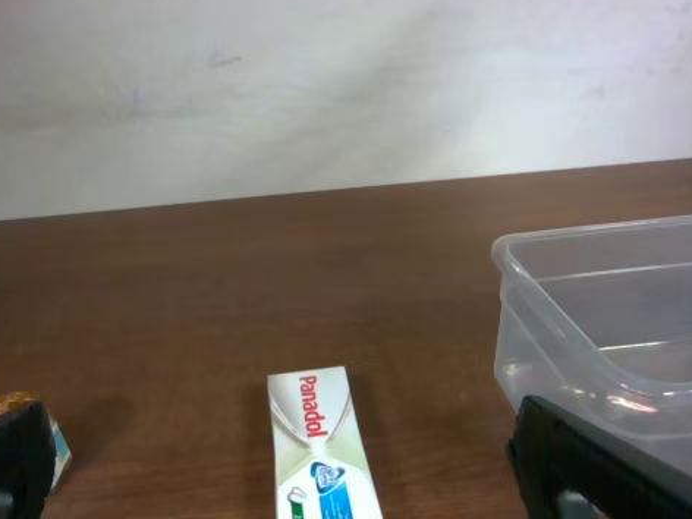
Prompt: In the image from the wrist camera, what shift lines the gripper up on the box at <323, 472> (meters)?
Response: Right: 0.019 m, down: 0.131 m.

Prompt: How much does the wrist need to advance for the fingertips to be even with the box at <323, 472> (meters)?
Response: 0.096 m.

